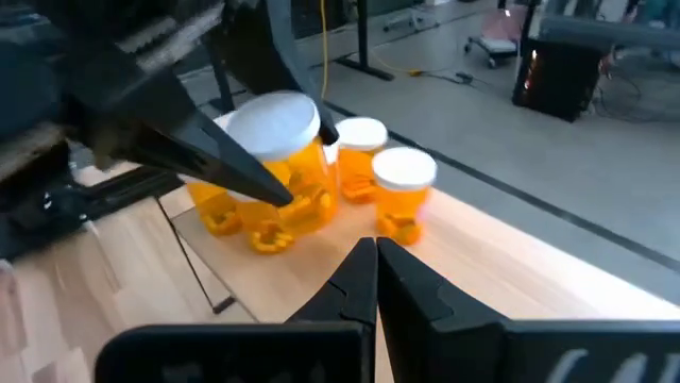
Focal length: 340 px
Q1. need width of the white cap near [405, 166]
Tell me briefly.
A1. 0.045m or so.

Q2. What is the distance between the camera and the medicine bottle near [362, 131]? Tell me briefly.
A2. That's 0.293m.

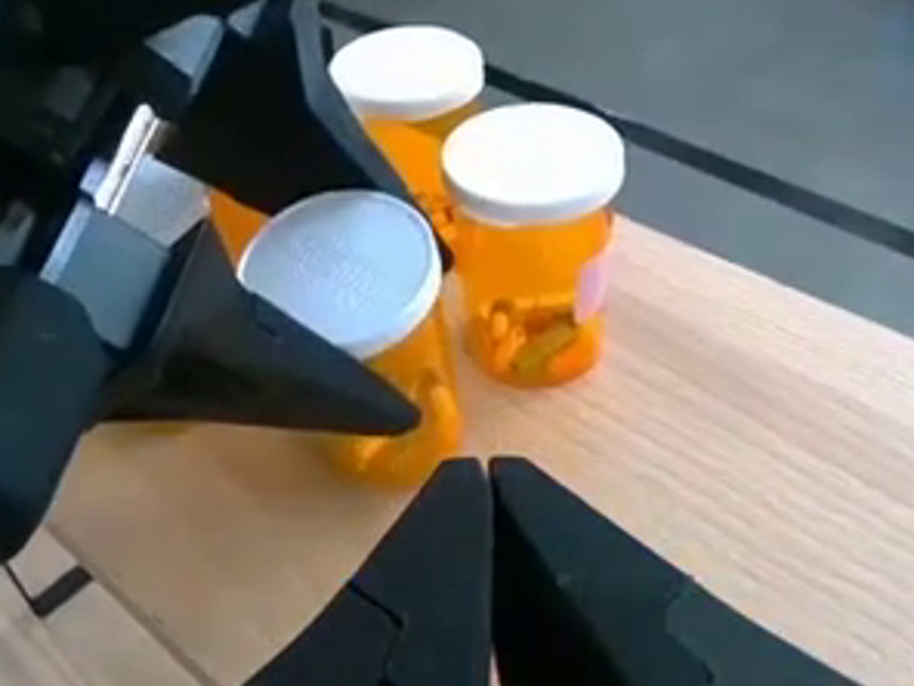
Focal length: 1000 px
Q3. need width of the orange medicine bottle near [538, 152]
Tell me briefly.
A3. 0.038m or so.

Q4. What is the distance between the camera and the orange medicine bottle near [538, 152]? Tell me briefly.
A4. That's 0.258m.

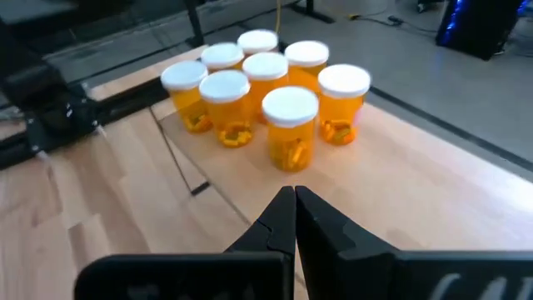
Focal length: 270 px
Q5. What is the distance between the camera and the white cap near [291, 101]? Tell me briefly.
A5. That's 0.219m.

